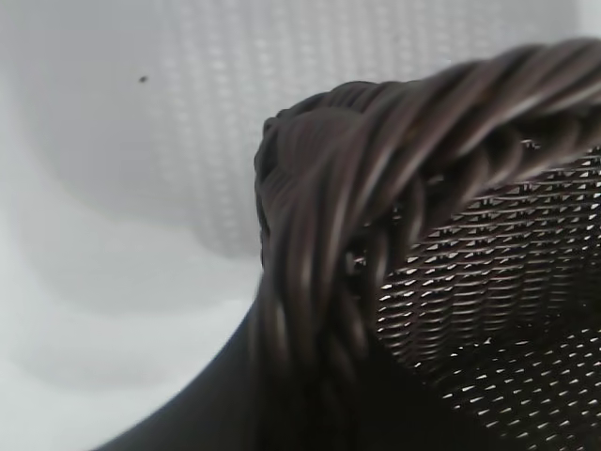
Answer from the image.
How far does the surface at <264, 361> lie from the point of view of this shot (cm)? Use a full sentence. The depth of the surface at <264, 361> is 9 centimeters.
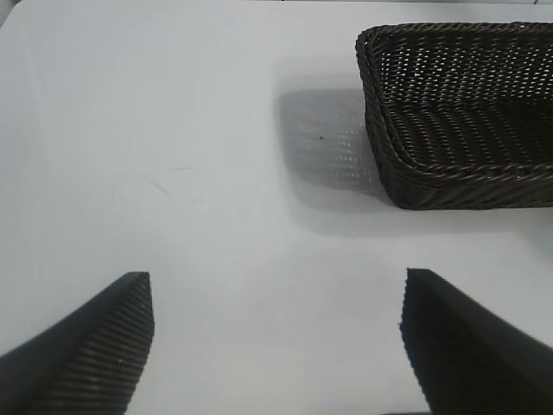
How far does the surface at <249, 49> lie from the point of view of this shot (cm)? Use a full sentence. The depth of the surface at <249, 49> is 58 centimeters.
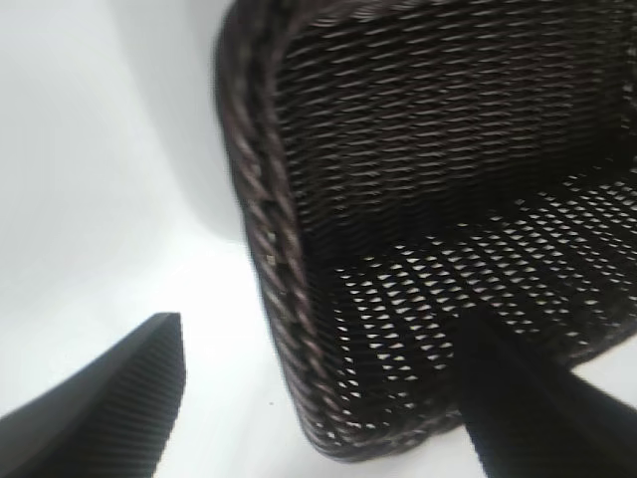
How far does the surface at <594, 106> lie from the point of view of this shot (cm)? Use a full sentence. The depth of the surface at <594, 106> is 32 centimeters.
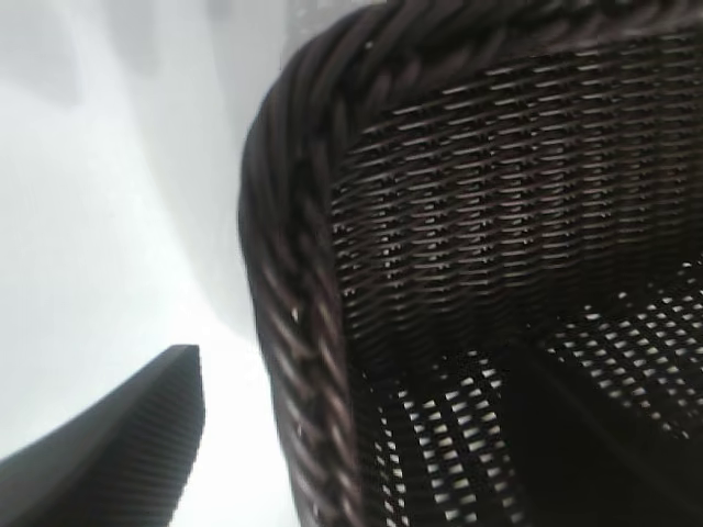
How far does the surface at <62, 239> lie from the point of view of this shot (cm)? Use a full sentence. The depth of the surface at <62, 239> is 20 centimeters.
